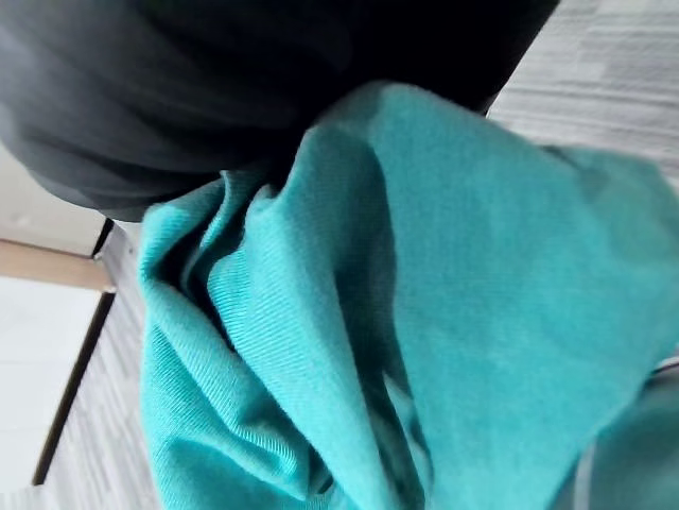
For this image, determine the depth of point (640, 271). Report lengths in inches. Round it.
In camera coordinates, point (640, 271) has a depth of 2 inches.
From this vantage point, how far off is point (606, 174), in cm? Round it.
From where the picture was taken, point (606, 174) is about 6 centimeters away.
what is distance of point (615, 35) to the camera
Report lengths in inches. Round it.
The camera is separated from point (615, 35) by 23 inches.
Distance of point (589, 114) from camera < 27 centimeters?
no
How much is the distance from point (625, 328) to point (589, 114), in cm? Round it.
A string stretched from point (625, 328) to point (589, 114) would measure 74 centimeters.
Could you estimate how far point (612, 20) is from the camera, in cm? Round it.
Point (612, 20) appears at a camera distance of 61 centimeters.
